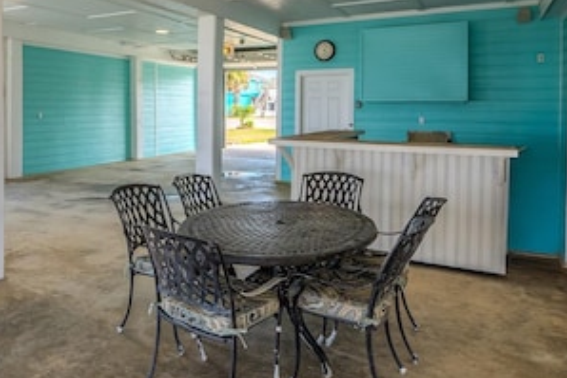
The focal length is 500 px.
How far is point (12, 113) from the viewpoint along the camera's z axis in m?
7.76

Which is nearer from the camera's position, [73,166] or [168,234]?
[168,234]

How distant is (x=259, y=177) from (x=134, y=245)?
625 cm

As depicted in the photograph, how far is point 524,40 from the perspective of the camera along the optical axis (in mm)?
6644

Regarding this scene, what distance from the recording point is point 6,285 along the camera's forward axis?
3486 millimetres

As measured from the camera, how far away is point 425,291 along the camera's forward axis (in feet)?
13.4

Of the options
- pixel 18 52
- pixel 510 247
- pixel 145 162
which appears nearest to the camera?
pixel 510 247

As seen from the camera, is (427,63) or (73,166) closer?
(427,63)

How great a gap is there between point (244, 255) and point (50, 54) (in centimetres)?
796

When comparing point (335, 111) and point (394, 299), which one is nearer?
point (394, 299)

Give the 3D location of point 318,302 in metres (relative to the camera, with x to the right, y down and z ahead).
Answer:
(0.13, 0.52, 2.58)

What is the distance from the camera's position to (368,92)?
7.06m

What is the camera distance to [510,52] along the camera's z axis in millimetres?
6693

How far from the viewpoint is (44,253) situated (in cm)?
430

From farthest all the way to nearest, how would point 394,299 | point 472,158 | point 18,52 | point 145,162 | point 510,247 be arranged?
point 145,162, point 18,52, point 510,247, point 472,158, point 394,299

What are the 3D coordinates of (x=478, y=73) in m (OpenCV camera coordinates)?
(2.40, -1.54, 6.80)

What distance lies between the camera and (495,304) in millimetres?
3955

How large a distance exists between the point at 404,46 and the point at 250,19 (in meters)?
2.07

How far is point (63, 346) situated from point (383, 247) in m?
2.64

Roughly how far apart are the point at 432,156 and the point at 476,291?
1065 millimetres

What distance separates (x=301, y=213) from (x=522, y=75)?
4.77m

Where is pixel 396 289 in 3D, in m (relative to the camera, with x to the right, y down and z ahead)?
(0.53, 0.48, 2.81)

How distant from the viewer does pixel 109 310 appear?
329cm
